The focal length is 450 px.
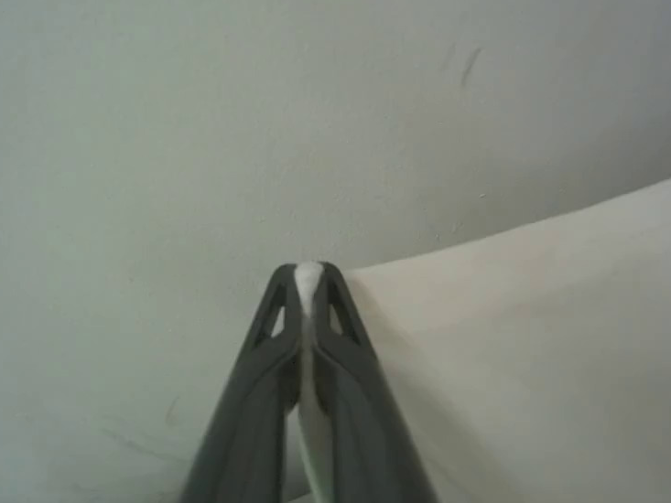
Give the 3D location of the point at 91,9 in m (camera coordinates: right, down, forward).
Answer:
(-0.093, -0.093, 0.164)

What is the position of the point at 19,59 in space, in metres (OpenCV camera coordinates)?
(-0.125, -0.076, 0.169)

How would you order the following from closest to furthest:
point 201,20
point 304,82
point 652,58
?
point 201,20, point 304,82, point 652,58

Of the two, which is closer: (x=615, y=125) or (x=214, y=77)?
(x=214, y=77)

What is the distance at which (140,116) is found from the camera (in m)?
0.195

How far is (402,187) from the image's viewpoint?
0.822 ft

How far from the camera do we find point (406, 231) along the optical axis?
0.269 metres

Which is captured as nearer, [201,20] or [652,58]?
[201,20]

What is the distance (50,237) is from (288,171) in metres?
0.124

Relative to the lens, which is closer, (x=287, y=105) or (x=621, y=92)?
(x=287, y=105)

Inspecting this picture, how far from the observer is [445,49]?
20.7 cm

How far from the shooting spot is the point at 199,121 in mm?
202

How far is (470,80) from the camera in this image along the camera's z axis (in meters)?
0.221

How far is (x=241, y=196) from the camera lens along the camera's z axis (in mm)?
231

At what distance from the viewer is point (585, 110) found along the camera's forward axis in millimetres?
248

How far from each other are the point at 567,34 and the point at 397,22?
8.8 cm

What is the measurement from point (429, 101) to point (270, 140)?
0.267 ft

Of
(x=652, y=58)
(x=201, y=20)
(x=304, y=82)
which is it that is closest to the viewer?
(x=201, y=20)

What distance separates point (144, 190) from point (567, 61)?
22.2cm

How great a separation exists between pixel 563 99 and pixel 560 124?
0.015 metres

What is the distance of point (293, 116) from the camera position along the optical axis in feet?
0.694

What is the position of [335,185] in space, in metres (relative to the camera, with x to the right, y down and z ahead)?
(0.000, -0.036, 0.241)

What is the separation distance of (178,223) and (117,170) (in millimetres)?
39
